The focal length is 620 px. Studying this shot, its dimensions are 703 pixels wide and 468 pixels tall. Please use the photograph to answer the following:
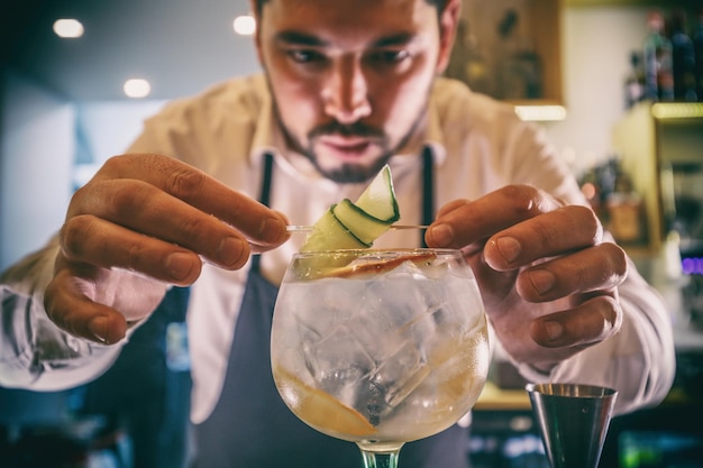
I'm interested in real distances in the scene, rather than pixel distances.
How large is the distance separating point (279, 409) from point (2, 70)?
2725 mm

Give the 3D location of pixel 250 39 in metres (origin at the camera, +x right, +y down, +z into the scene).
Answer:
(-0.50, -0.97, 3.08)

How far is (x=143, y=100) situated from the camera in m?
2.79

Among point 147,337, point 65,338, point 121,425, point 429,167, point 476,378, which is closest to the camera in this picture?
point 476,378

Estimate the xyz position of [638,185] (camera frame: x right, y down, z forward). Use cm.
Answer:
(152, -26, 327)

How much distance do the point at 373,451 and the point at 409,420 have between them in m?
0.07

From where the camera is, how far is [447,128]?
216 cm

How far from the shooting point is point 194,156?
204 cm

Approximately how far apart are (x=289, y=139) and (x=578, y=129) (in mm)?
2143

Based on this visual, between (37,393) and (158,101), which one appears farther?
(37,393)

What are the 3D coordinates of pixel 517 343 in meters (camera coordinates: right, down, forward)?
(0.29, 0.19, 1.07)

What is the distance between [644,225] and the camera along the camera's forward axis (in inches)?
126

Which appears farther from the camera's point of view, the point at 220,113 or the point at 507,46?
the point at 507,46

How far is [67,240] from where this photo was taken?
2.72ft

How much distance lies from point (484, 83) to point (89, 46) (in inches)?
81.3

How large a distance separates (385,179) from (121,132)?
2249mm

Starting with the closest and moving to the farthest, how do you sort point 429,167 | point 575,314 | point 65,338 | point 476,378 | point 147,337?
point 476,378
point 575,314
point 65,338
point 429,167
point 147,337

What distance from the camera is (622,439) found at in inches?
107

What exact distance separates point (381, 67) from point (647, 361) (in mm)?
1033

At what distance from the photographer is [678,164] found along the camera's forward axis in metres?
3.48

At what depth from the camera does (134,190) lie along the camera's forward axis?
2.65ft

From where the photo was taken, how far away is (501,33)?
3.39 m
